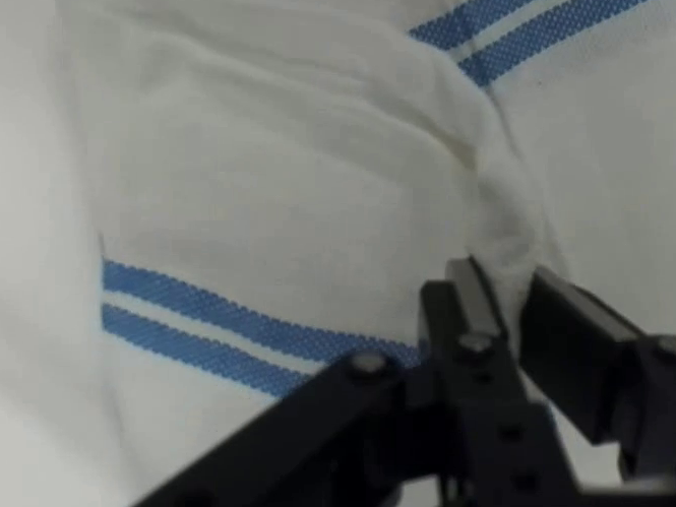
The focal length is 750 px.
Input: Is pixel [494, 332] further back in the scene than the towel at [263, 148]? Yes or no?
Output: no
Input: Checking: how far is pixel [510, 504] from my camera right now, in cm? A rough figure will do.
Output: 9 centimetres or so.
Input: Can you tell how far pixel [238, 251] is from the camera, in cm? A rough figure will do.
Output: Looks like 23 centimetres.
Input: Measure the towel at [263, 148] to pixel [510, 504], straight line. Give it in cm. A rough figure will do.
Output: Around 15 centimetres.
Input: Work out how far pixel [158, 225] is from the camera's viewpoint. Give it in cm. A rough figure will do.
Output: Approximately 23 centimetres.
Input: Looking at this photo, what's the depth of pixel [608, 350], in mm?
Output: It's roughly 127 millimetres from the lens.
